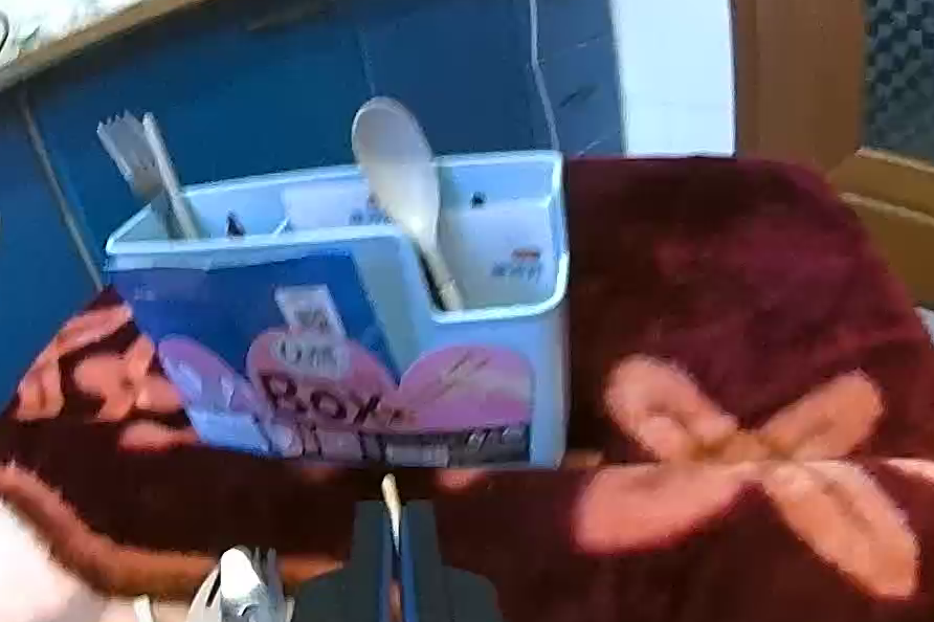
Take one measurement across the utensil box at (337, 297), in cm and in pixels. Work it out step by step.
Physical size ≈ 13.0 cm
Opposite edges: (337, 168), (337, 461)
Size in pixels = 461 - 168 = 293 px
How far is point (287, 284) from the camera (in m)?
0.219
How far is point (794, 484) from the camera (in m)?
0.210
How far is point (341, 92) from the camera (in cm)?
85.8
